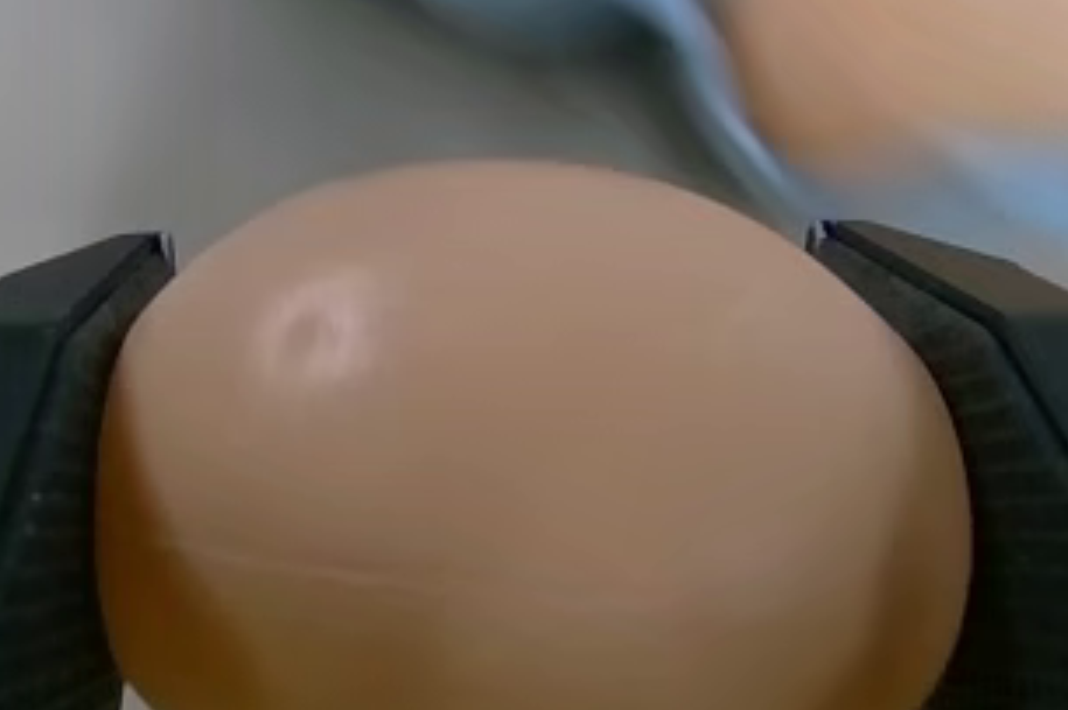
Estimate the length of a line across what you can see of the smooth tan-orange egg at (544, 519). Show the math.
Actual size ≈ 4.7 cm
Edge pixels: (96, 519), (968, 519)
Size in pixels = 968 - 96 = 872 px
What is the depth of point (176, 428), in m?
0.074
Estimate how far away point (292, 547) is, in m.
0.069
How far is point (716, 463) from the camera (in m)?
0.069
